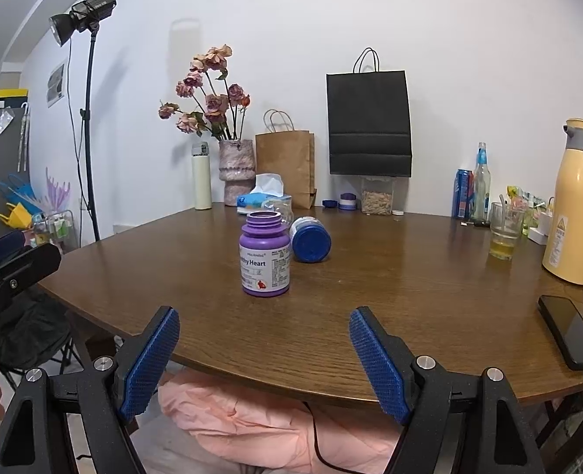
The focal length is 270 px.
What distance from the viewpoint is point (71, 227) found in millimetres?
1420

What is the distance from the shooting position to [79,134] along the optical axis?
1.233 m

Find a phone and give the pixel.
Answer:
(569, 330)

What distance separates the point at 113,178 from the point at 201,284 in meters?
1.291

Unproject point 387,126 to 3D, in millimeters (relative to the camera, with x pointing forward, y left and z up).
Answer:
(691, -282, 315)

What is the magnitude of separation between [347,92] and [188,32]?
31.88 inches

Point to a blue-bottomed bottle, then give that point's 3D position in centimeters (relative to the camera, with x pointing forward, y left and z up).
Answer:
[310, 240], at (42.4, -2.9, -0.6)

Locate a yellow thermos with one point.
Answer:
(574, 206)

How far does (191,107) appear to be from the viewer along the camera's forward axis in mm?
986

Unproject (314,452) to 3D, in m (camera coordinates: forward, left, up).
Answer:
(0.219, -0.031, -0.230)

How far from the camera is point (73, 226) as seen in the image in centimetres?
144.3

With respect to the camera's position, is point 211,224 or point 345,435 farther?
point 211,224

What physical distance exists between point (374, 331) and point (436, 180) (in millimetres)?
888

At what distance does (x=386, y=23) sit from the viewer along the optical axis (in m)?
0.682

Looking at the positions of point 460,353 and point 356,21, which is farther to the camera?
point 356,21

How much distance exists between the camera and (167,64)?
953 mm

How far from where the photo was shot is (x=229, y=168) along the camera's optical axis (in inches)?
34.95

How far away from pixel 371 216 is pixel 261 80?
63.4 cm

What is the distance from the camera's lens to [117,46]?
0.985 m
